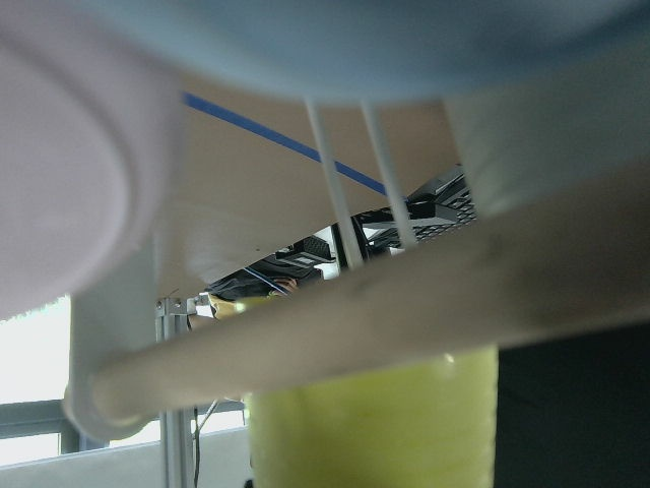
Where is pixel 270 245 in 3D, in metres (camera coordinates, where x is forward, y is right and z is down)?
(0.517, -0.061, 0.003)

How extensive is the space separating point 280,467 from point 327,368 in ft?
0.213

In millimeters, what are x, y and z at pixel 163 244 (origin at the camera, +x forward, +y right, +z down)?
(470, -163, 2)

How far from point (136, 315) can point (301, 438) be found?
0.048m

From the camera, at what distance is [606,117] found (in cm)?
7.3

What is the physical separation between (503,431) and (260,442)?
0.405m

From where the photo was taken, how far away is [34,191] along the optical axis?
0.113 m

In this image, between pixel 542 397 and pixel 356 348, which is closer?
pixel 356 348

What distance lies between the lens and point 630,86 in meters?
0.073

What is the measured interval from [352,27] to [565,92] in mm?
47

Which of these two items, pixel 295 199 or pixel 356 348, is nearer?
pixel 356 348

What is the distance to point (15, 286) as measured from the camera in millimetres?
101

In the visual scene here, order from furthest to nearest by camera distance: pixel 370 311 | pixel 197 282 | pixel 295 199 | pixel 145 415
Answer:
1. pixel 197 282
2. pixel 295 199
3. pixel 145 415
4. pixel 370 311

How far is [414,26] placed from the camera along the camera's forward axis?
0.313 feet

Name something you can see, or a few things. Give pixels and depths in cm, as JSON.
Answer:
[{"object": "dowel", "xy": [356, 316], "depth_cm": 5.9}]

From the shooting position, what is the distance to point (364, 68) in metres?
0.105

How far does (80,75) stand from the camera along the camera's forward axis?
0.112m

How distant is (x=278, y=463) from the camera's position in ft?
0.372
